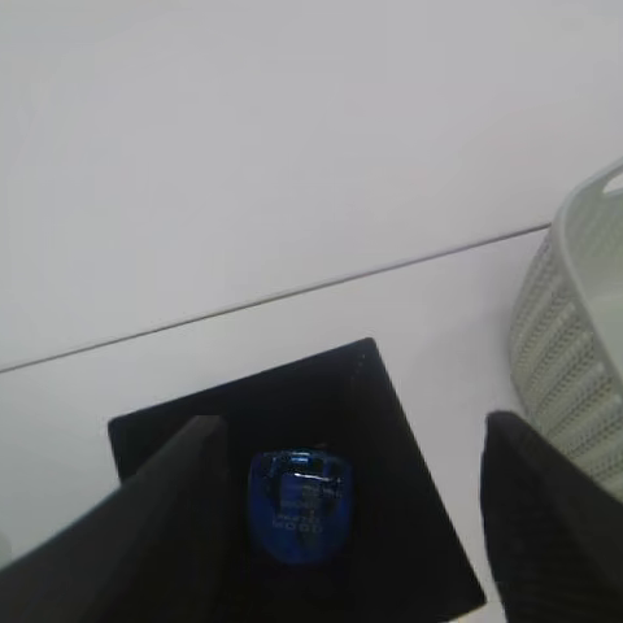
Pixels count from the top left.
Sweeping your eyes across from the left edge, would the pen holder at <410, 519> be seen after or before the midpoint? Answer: after
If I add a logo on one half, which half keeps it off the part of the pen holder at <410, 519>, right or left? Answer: left
